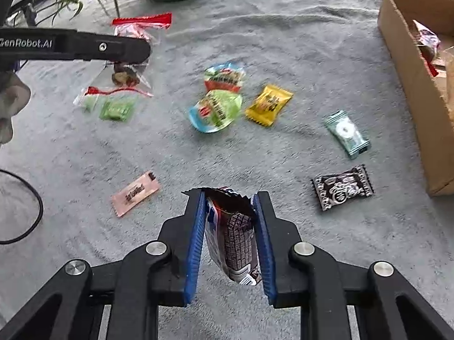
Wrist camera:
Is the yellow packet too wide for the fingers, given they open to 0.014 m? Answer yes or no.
Yes.

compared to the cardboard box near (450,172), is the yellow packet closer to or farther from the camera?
farther

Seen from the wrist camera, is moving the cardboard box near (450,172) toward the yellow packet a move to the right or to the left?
left

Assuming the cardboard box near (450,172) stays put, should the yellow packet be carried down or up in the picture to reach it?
down

